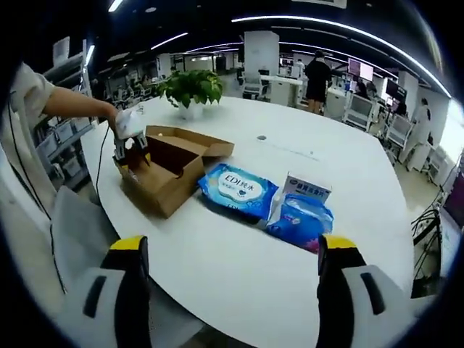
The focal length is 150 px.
the blue wet-wipe pack actual length:
17.3 cm.
the blue wet-wipe pack @ (x=238, y=190) to the cardboard shoe box @ (x=170, y=170) straight line:
24.8 cm.
the cardboard shoe box depth value:
46.6 cm.
estimated depth of the big round white table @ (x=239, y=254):
26.7 cm.
